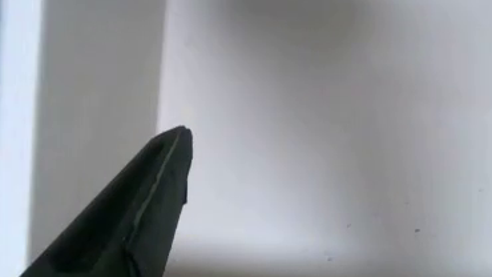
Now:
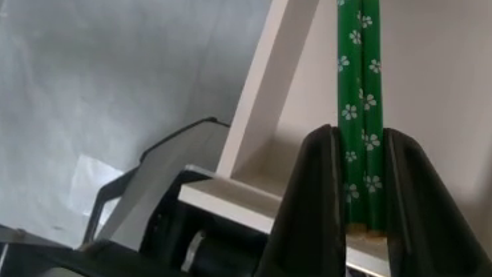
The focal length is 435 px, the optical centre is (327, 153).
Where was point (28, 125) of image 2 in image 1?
out of view
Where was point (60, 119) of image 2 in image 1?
out of view
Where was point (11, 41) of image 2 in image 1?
out of view
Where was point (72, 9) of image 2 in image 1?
out of view
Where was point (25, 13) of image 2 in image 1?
out of view
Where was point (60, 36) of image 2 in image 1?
out of view
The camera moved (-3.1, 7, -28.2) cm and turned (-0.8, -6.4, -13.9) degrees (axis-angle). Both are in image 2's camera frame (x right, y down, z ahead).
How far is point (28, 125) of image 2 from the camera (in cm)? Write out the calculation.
Match in image 1: out of view, so can't triangulate
Depth ≈ 107.8 cm
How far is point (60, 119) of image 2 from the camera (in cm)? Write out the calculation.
Match in image 1: out of view, so can't triangulate
Depth ≈ 105.9 cm
